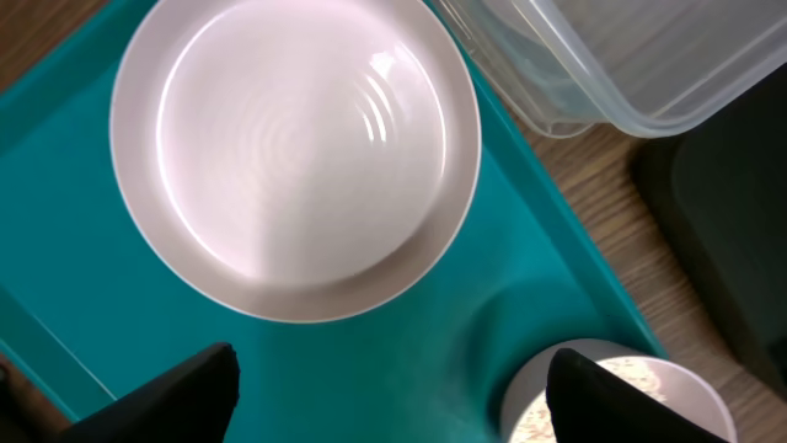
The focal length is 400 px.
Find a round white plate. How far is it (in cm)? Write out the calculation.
Pixel: (295, 160)
Endpoints: (113, 161), (480, 161)
Size in pixels = 480 − 113 = 367 px
True size ≈ 18.7 cm
Distance = focal length × true size / size in pixels = 400 × 18.7 / 367 = 20.4 cm
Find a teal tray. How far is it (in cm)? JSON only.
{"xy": [74, 257], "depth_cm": 23.8}
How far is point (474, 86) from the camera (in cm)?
20.7
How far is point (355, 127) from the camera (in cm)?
21.0
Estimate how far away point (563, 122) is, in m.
0.220
